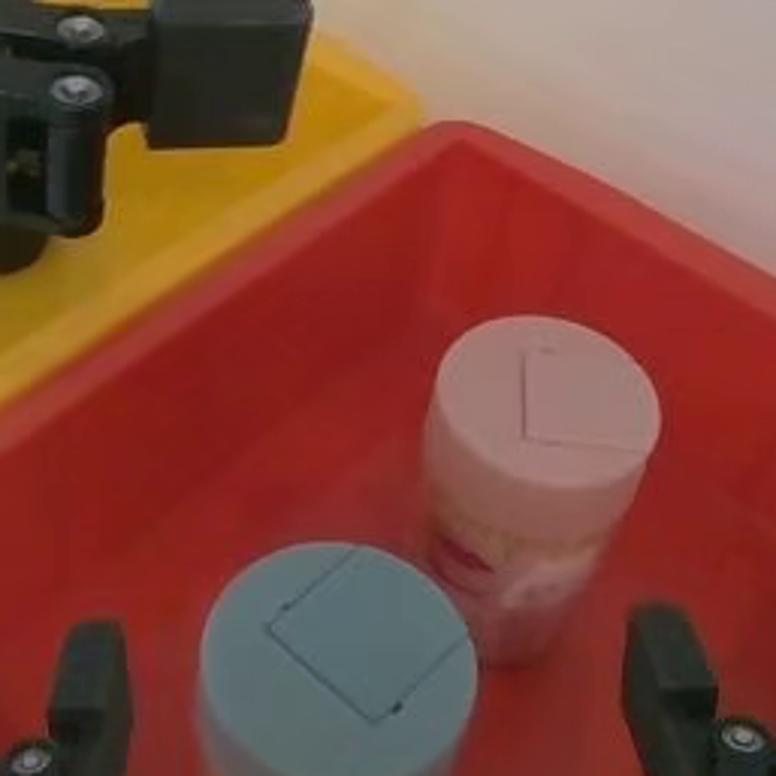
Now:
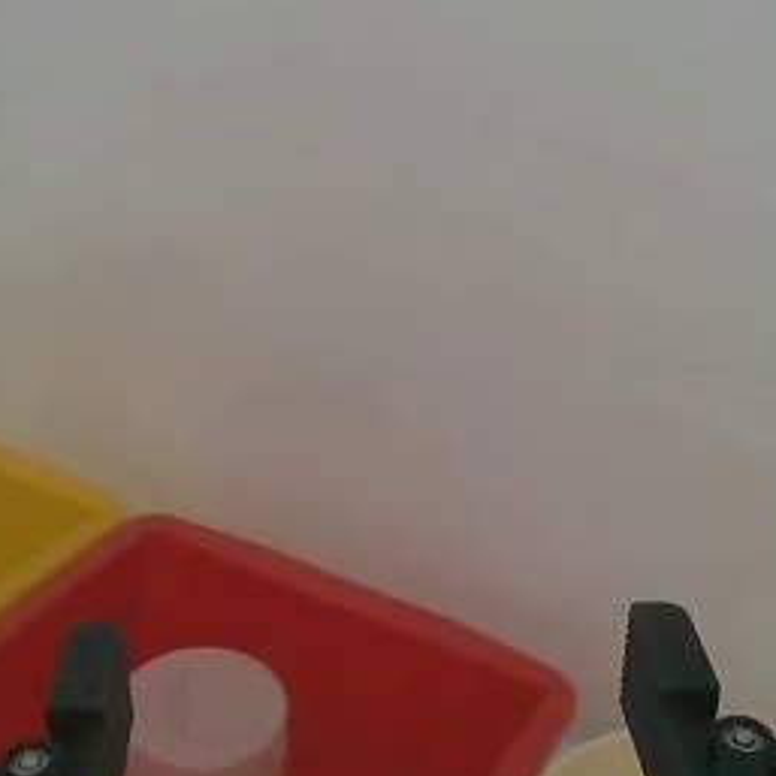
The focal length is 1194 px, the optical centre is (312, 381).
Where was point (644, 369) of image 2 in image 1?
out of view
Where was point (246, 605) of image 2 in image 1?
[572, 257]
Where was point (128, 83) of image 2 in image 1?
out of view
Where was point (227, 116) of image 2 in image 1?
out of view
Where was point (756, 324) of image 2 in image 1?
out of view
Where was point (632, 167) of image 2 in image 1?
out of view
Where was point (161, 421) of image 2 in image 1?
out of view
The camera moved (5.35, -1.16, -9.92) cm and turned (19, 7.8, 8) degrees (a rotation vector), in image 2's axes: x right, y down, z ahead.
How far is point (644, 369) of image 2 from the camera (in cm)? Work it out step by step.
Same point in image 1: out of view, so can't triangulate
Depth by eye ~ 35.9 cm
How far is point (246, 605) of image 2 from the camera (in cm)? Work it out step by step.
Same point in image 1: (572, 257)
Lens distortion: small
Without the rotation = (572, 257) rotated by (-19, -7.8, -8) degrees = (416, 632)
Parallax in x = 416 - 246 = 170 px
Pixels from centre = 416 - 312 = 104 px
Depth = (focal length * move right - pixels from centre * move ahead) / parallax = (1194 * 5.35 - 104 * (-9.92)) / 170 = (6387.9 - (-1031.68)) / 170 = 7419.58 / 170 = 43.6 cm
